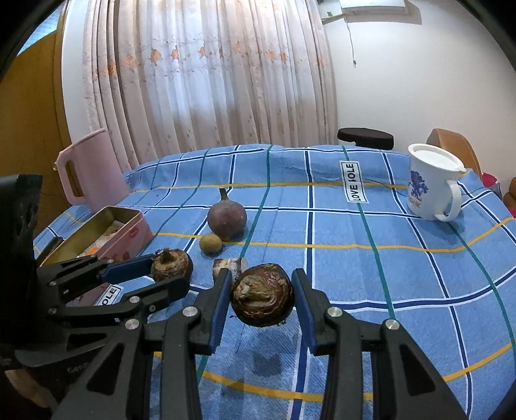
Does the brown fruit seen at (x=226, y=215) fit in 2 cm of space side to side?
No
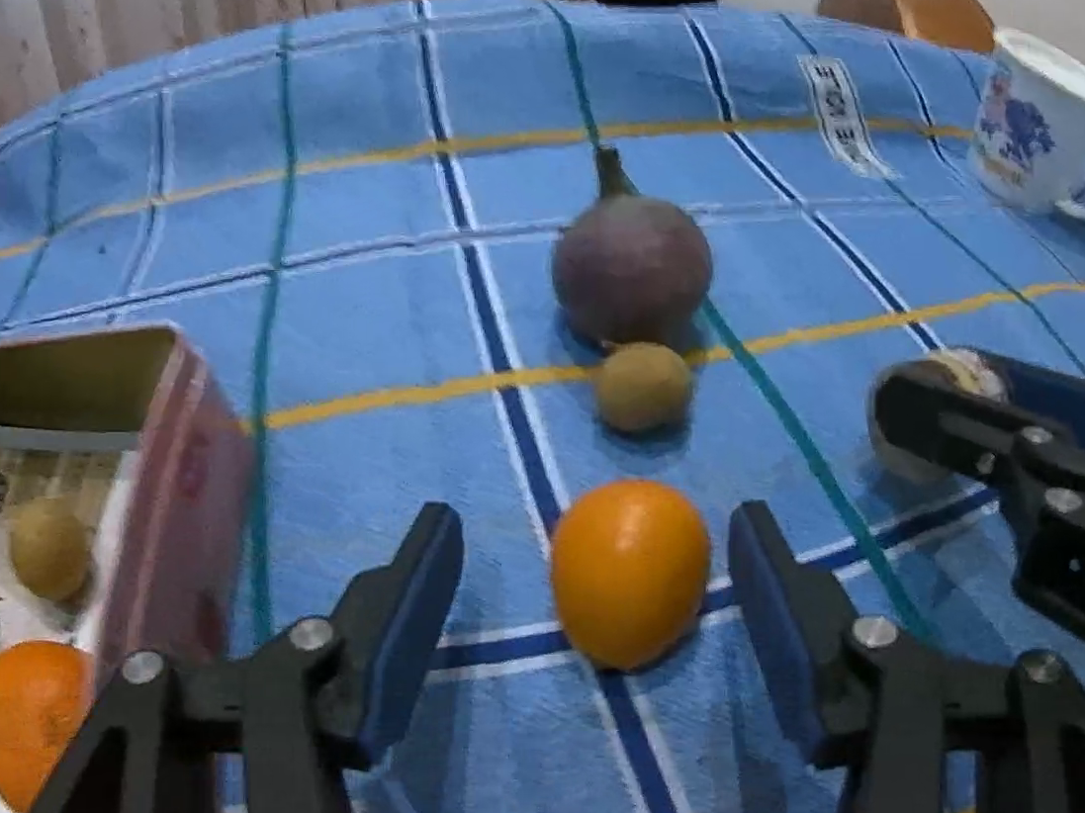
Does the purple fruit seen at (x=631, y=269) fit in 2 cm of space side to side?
No
